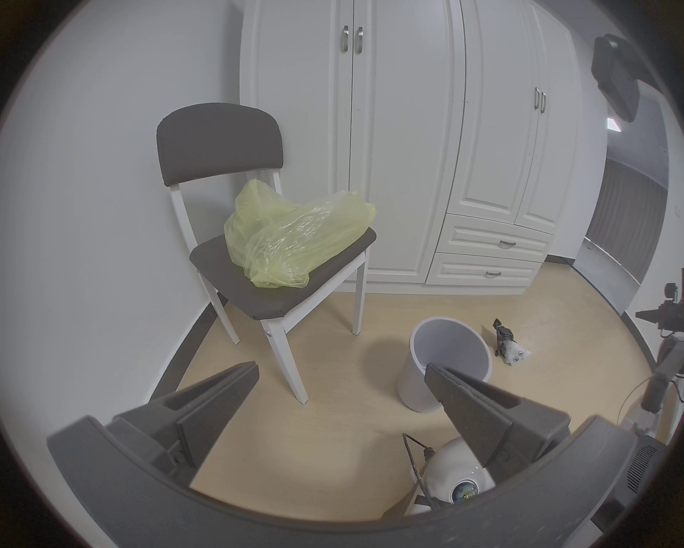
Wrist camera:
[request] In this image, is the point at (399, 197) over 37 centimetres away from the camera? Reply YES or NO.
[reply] YES.
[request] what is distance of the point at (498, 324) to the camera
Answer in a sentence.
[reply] From the viewpoint of this photo, the point at (498, 324) is 64.9 centimetres away.
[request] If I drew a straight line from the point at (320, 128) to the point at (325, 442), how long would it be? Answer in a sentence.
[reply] The Euclidean distance from the point at (320, 128) to the point at (325, 442) measures 96.9 centimetres.
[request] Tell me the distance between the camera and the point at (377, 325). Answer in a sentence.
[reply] The depth of the point at (377, 325) is 77.5 centimetres.
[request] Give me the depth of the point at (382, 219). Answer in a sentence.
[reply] In this image, the depth of the point at (382, 219) is roughly 70.8 centimetres.
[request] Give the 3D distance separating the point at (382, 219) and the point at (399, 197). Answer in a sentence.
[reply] The real-world distance between the point at (382, 219) and the point at (399, 197) is approximately 10.9 centimetres.
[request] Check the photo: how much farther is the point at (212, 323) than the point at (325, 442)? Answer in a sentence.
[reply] Compared with the point at (325, 442), the point at (212, 323) is farther from the lens by 32.4 centimetres.
